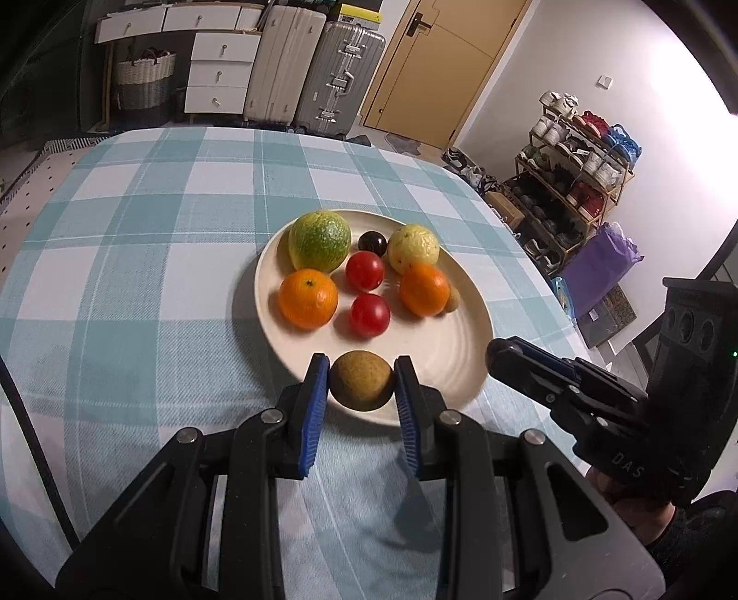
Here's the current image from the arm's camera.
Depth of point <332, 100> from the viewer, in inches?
57 inches
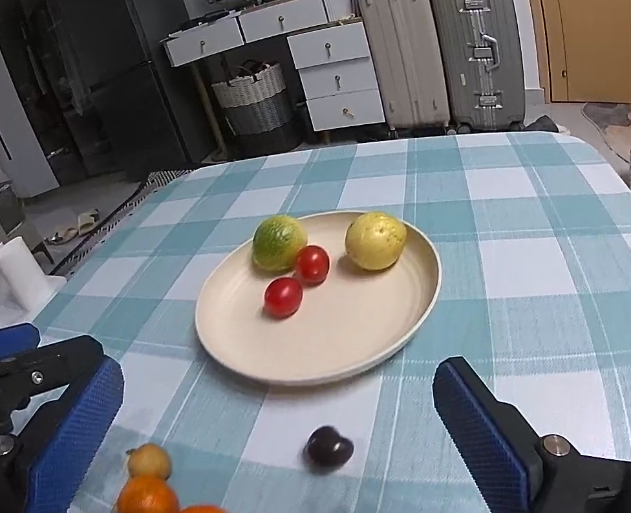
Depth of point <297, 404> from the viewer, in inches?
10 inches
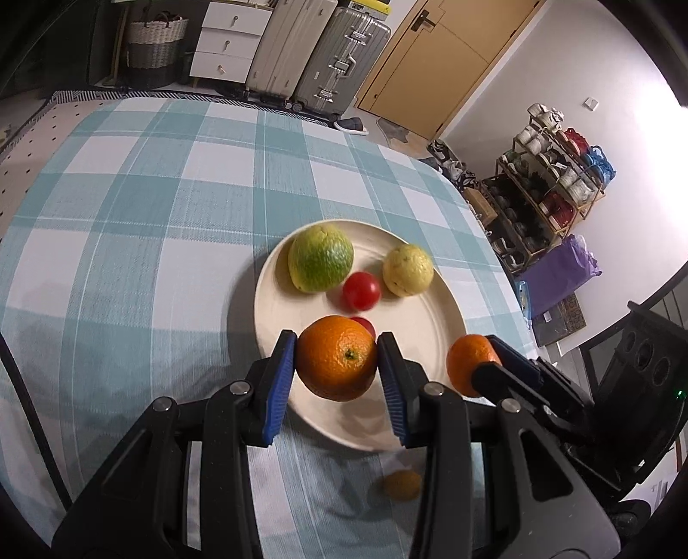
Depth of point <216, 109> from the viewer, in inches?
13 inches
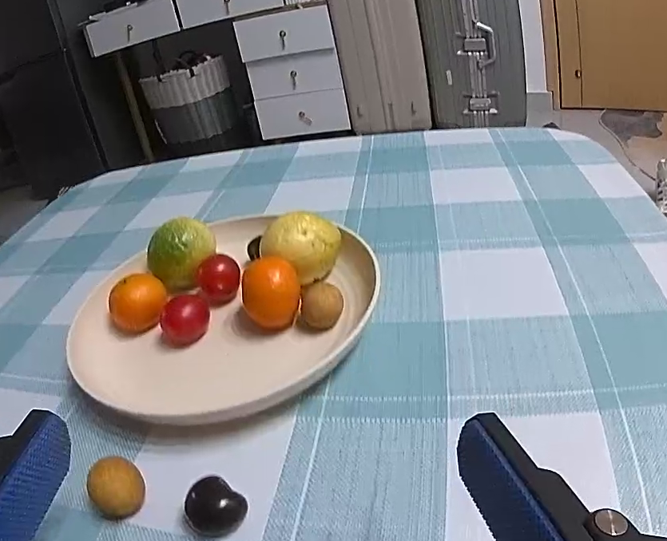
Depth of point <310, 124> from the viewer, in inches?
76 inches
